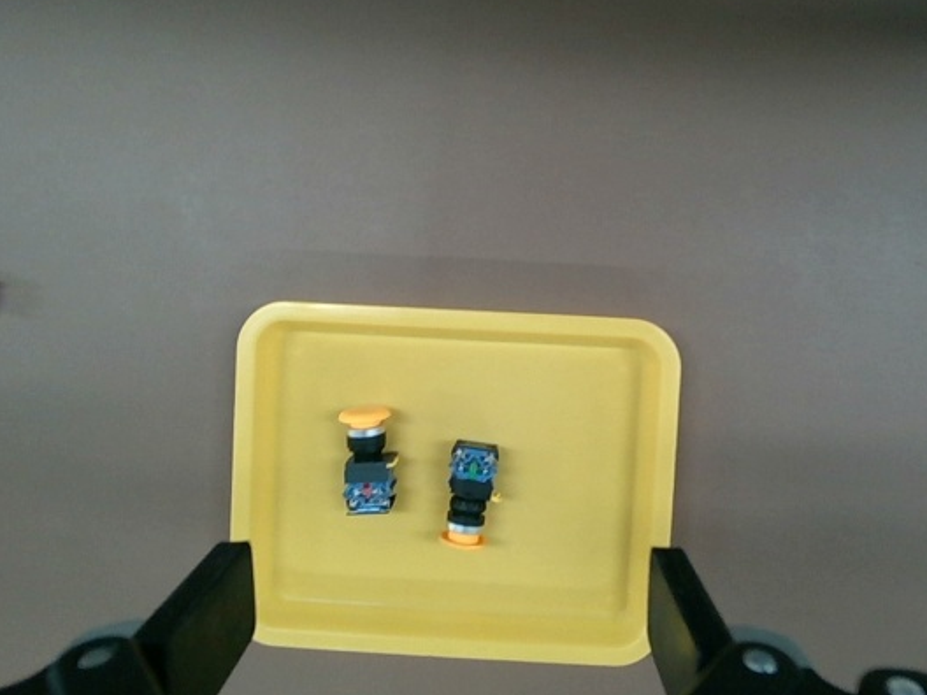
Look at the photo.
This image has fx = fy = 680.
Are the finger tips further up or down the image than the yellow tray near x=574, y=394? down
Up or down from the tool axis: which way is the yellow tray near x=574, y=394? down
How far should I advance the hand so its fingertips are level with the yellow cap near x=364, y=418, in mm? 338 mm
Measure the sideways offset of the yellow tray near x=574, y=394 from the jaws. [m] 0.07 m to the right
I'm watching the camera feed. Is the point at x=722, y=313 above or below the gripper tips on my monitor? above
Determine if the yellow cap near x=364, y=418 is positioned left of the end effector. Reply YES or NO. YES
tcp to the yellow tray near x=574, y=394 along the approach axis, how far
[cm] 37 cm
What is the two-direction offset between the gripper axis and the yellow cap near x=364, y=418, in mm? 89 mm to the left and 55 mm down
